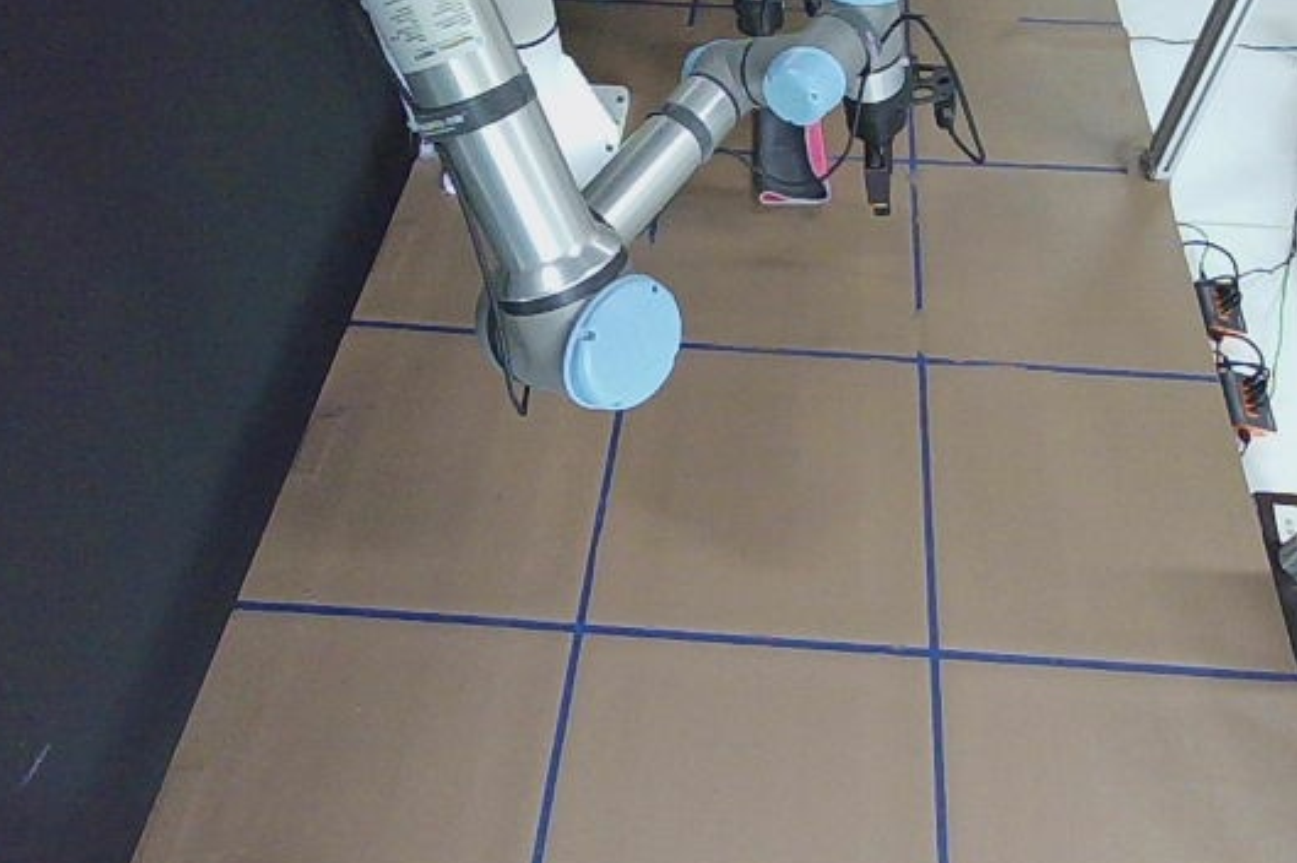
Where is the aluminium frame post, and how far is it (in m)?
(1244, 18), 1.186 m
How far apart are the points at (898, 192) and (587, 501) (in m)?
0.69
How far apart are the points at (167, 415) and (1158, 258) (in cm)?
132.5
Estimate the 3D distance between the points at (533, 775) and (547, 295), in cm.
52.8
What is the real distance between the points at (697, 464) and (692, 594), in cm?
17.2
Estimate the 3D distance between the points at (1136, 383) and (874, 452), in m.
0.38
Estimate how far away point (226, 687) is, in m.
0.98
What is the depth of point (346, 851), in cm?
89.6
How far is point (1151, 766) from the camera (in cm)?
93.8
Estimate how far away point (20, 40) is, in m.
0.76
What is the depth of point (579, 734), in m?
0.96
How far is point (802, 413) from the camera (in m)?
1.19
